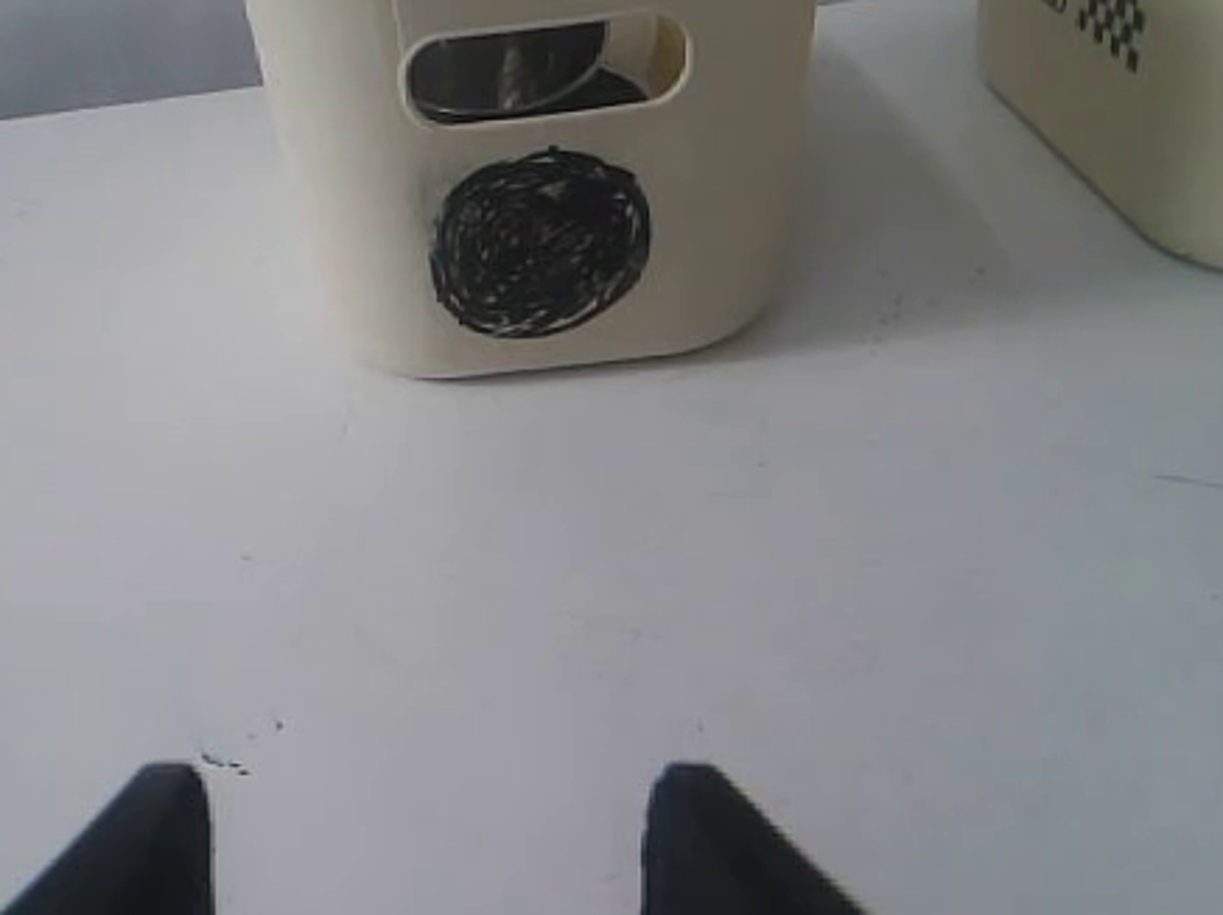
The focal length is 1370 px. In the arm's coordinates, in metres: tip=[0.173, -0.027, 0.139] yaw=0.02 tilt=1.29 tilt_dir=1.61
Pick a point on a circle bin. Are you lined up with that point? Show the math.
Circle bin: pixel (603, 228)
Where the gripper would land if lowered straight down: below the picture
Gap right in the picture ≈ 0.048 m
Gap up in the picture ≈ 0.296 m
Picture right, in the arm's axes = (cos(yaw), sin(yaw)) = (cos(0.02), sin(0.02)) = (1.000, 0.020)
Picture up, in the arm's axes = (-sin(yaw), cos(yaw)) = (-0.020, 1.000)
Move = gap right * picture right + gap up * picture up = 0.048 * (1.000, 0.020) + 0.296 * (-0.020, 1.000) = (0.042, 0.297) m
Target = tip + move = (0.173, -0.027) + (0.042, 0.297) = (0.215, 0.270) m
Distance to move = sqrt(0.042^2 + 0.297^2) = 0.300 m
Lined up (within 0.02 m)? 0.300 >= 0.02, so no
